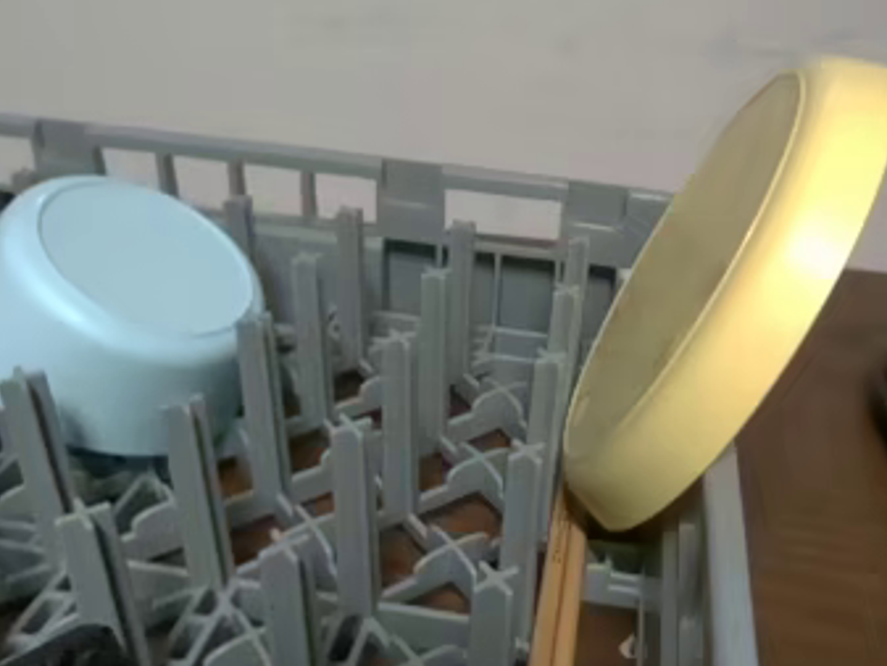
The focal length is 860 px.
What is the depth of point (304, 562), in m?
0.213
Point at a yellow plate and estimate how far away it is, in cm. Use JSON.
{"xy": [751, 243], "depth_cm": 22.9}
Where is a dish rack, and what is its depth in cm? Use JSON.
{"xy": [301, 562], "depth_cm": 21.2}
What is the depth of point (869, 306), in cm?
56.4
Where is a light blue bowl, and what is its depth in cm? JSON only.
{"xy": [101, 290], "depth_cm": 30.4}
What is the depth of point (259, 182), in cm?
60.9
